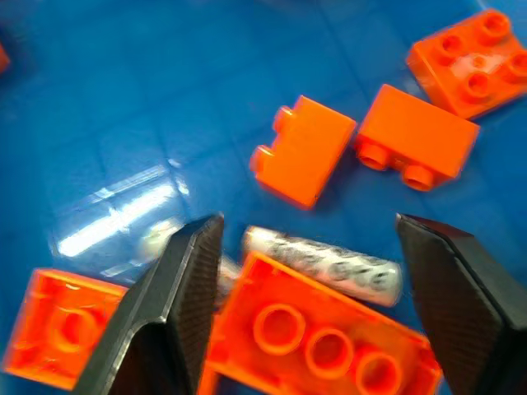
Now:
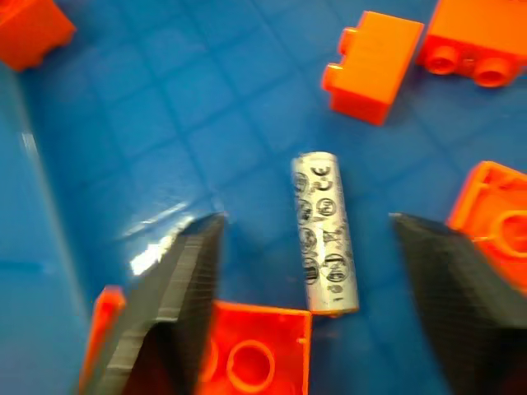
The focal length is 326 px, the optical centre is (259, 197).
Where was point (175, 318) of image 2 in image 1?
on the gripper
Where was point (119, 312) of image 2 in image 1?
on the gripper
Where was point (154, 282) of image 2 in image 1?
on the gripper
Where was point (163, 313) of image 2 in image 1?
on the gripper
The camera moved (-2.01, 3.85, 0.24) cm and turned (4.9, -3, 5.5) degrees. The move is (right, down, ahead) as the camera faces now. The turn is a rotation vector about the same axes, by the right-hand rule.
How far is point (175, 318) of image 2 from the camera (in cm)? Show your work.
Same point in image 1: it moves with the camera, so can't triangulate
Depth by eye ≈ 5.9 cm
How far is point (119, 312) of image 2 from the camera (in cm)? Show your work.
Same point in image 1: it moves with the camera, so can't triangulate
Depth by eye ≈ 6.3 cm
